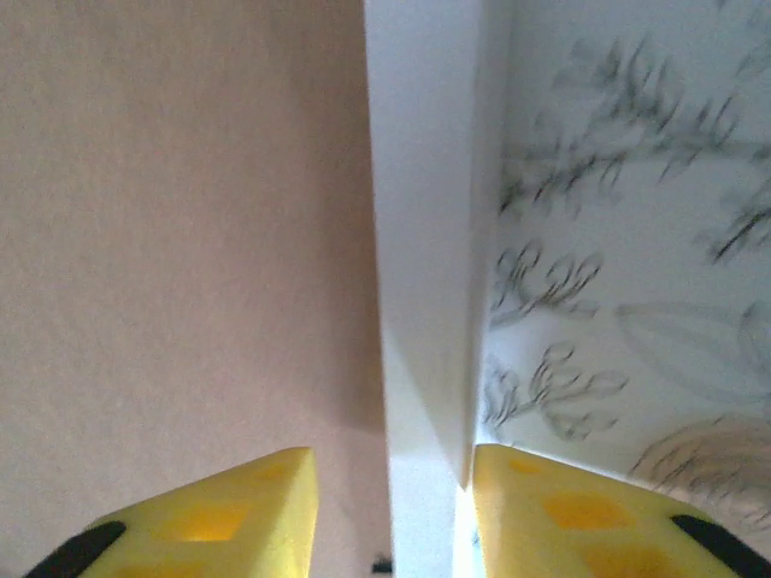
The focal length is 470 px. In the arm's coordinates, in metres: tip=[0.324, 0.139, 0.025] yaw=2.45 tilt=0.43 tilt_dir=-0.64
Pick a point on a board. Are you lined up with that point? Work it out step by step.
Board: at (181, 217)
Going straight down, the gripper lands at: (403, 452)
Offset right in the picture ≈ -0.059 m
Offset up in the picture ≈ 0.042 m
Picture right, in the arm's axes = (cos(yaw), sin(yaw)) = (cos(2.45), sin(2.45)) = (-0.770, 0.638)
Picture up, in the arm's axes = (-sin(yaw), cos(yaw)) = (-0.638, -0.770)
Move = offset right · picture right + offset up · picture up = -0.059 · (-0.770, 0.638) + 0.042 · (-0.638, -0.770) = (0.019, -0.070) m
New position = tip + move = (0.324, 0.139) + (0.019, -0.070) = (0.343, 0.069) m
Length of the move = √(0.019² + (-0.070)²) = 0.073 m
Lined up (within 0.02 m)? 0.073 ≥ 0.02, so no
